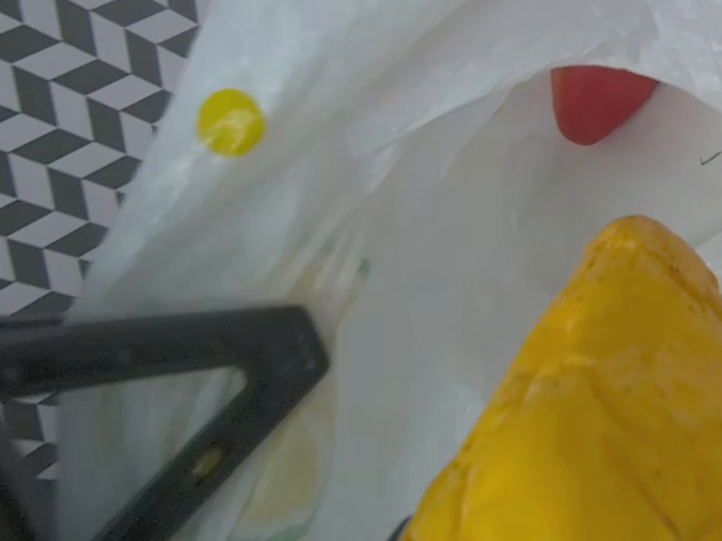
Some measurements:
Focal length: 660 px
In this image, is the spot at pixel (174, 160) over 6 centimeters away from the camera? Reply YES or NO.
YES
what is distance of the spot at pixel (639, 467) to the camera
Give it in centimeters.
7.2 centimeters
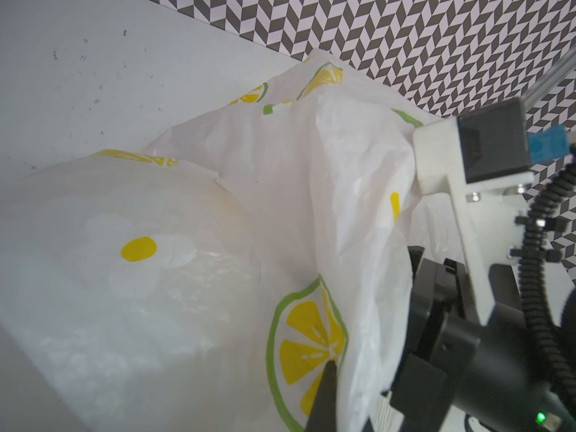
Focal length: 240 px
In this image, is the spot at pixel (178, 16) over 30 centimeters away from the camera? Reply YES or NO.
YES
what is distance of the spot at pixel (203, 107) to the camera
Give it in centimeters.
36.0 centimeters
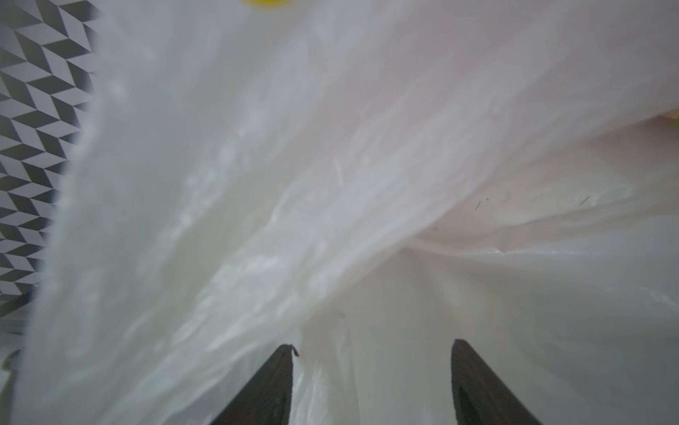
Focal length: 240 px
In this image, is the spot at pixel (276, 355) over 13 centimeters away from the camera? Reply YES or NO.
NO
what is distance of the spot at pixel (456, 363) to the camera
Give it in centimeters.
8.3 centimeters
